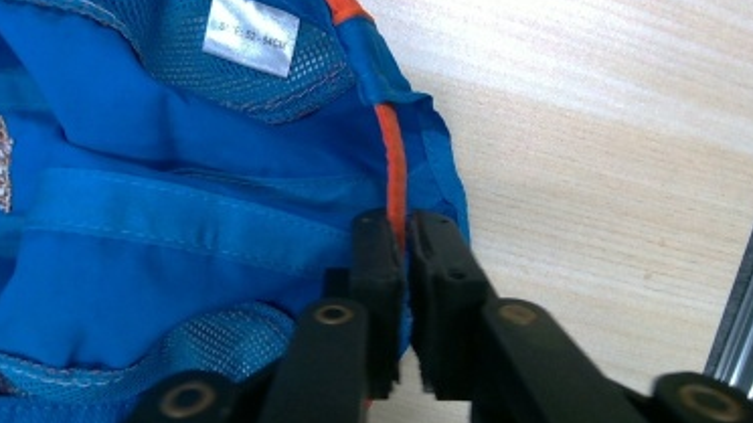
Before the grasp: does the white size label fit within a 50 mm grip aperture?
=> yes
